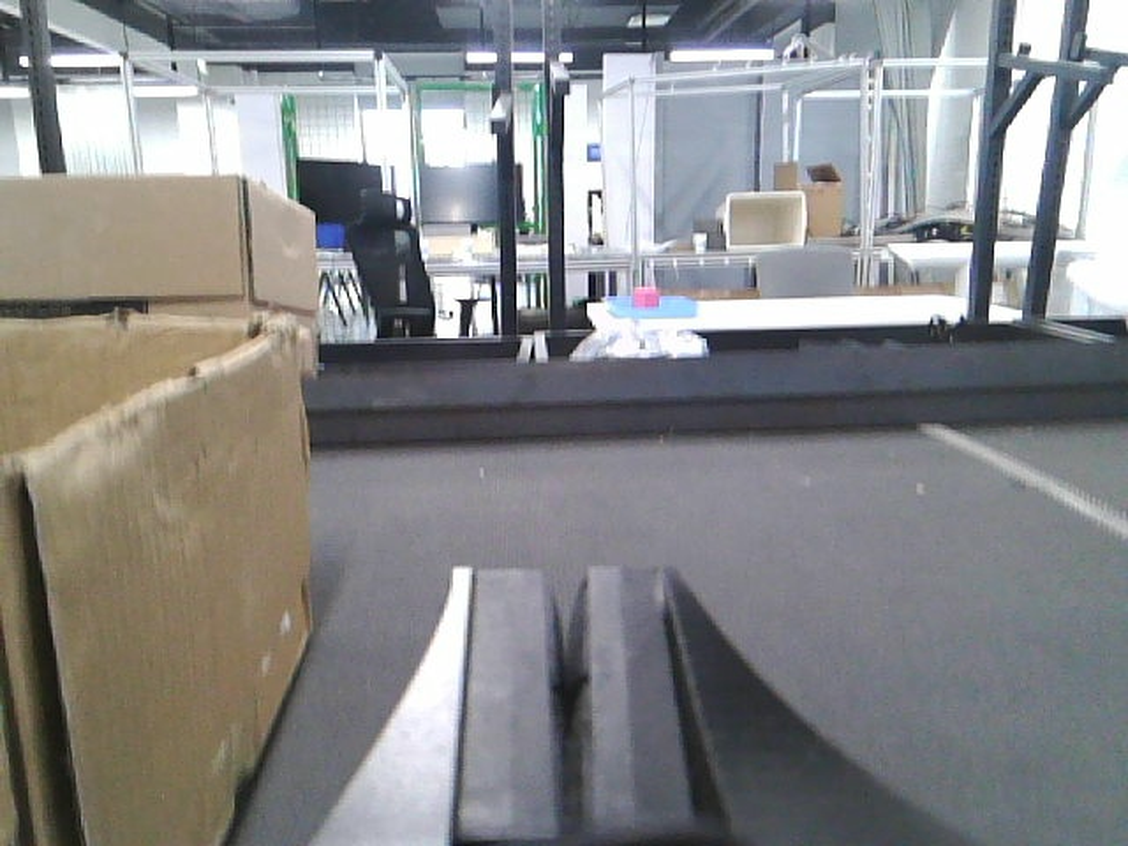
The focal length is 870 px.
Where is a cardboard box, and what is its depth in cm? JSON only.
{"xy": [134, 238], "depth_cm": 84.6}
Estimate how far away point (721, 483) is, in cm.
82.1
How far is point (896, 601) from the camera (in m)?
0.570
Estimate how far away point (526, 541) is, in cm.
68.7
